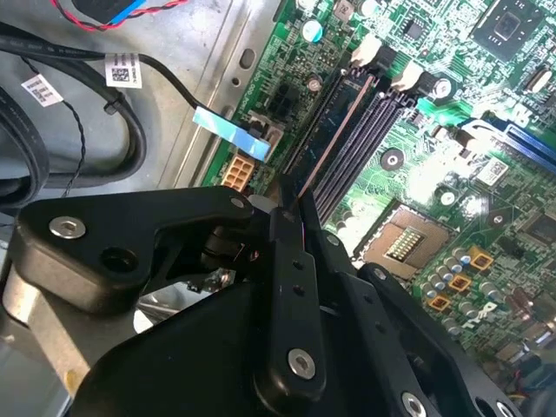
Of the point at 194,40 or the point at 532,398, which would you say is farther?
the point at 532,398

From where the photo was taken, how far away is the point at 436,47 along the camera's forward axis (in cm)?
14.8

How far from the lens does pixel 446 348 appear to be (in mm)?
88

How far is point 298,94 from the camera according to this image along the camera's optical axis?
14.6 cm

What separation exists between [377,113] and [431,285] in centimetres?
11.6

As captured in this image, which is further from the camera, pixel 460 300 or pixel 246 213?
pixel 460 300

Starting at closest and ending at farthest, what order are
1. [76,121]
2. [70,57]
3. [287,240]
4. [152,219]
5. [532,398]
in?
[152,219], [287,240], [70,57], [76,121], [532,398]

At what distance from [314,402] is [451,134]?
5.91 inches

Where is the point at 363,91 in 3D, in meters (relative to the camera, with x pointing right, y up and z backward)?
(0.037, 0.050, -0.147)

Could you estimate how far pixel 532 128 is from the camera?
0.166 m

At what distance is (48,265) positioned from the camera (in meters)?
0.063

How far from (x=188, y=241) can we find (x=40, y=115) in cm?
13.2

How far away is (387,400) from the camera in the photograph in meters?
0.061

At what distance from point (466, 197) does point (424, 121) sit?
5.2cm

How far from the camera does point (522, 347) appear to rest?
23.7 cm

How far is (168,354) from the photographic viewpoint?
6.2 cm

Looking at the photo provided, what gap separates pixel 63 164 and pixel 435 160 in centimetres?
19.5

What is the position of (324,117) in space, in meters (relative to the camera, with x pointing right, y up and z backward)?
(0.021, 0.041, -0.154)

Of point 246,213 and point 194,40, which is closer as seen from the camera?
point 246,213

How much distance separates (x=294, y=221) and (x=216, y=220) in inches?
1.36

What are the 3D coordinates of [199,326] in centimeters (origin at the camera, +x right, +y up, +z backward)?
(-1.6, -2.4, -7.0)

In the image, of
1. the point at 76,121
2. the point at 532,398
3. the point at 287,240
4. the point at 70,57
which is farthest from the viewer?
the point at 532,398

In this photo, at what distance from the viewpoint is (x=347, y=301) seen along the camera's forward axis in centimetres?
8.8
